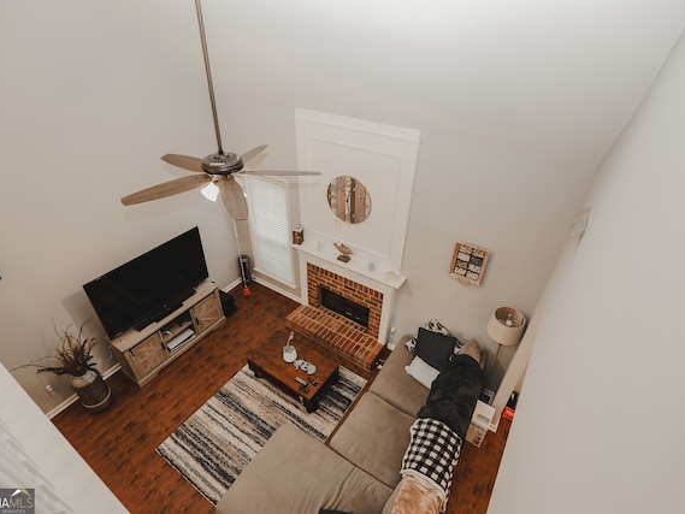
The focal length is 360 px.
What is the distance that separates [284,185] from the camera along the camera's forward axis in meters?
4.92

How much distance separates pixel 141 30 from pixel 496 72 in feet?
11.7

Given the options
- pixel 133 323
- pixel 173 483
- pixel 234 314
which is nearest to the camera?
pixel 173 483

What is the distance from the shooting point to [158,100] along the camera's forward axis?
4222 mm

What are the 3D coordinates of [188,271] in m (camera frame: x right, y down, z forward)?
(-2.09, 0.20, 4.96)

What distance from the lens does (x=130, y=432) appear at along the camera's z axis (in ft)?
13.7

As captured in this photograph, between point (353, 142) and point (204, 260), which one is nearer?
point (353, 142)

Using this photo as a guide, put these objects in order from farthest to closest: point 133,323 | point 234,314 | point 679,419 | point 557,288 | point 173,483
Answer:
point 234,314
point 133,323
point 173,483
point 557,288
point 679,419

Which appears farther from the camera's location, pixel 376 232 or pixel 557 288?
pixel 376 232

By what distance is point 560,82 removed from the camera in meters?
2.25

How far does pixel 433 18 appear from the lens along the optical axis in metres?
2.10

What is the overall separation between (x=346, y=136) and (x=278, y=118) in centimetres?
97

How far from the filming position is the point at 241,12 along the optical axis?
2.72 meters

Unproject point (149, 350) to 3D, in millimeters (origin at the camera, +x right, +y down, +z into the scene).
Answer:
(-2418, 1179, 4582)

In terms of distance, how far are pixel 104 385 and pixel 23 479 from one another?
4.39m

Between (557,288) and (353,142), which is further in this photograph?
(353,142)

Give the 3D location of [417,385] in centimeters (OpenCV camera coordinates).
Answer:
(86, 149, 422)

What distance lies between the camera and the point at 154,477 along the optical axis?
3.80 metres

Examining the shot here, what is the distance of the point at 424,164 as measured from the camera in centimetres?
367

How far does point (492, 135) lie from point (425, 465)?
282 centimetres

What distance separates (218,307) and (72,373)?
183 cm

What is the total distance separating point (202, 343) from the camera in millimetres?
5246

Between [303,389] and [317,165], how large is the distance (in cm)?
266
